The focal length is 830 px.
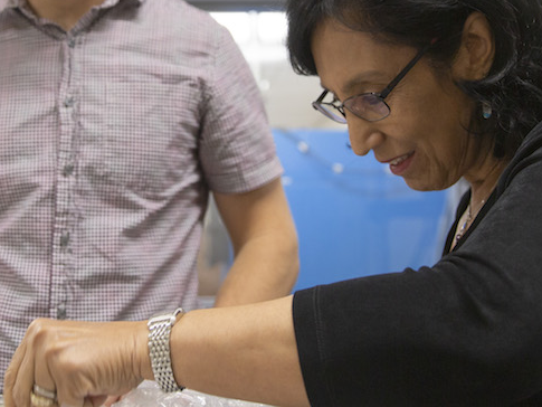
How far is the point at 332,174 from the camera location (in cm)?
300

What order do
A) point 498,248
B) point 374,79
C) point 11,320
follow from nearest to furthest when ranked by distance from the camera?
1. point 498,248
2. point 374,79
3. point 11,320

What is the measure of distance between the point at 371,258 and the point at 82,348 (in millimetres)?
2336

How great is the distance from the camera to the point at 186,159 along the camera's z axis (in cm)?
125

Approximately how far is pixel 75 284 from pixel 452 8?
0.65m

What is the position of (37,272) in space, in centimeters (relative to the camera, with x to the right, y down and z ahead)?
(-33, 10, 116)

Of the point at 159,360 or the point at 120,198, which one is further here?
the point at 120,198

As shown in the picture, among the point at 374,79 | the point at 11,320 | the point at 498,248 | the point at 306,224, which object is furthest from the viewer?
the point at 306,224

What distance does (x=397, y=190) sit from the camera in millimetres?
3033

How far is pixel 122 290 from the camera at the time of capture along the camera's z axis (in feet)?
3.87

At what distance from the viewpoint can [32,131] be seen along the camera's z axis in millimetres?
1196

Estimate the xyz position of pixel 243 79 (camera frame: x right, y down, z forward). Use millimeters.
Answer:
(-46, -200, 1334)

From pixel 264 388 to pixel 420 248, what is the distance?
2436mm

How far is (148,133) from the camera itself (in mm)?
1213

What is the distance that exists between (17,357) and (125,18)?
2.29ft

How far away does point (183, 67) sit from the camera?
1.27 m

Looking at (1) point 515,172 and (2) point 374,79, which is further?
(2) point 374,79

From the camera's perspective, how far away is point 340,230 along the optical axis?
299 centimetres

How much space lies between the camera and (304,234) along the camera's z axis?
297cm

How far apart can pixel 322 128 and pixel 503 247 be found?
2405 millimetres

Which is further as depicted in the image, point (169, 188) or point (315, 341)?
point (169, 188)

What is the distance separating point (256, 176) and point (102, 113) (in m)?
0.25

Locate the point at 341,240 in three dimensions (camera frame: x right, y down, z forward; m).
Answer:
(0.24, 0.13, 2.99)
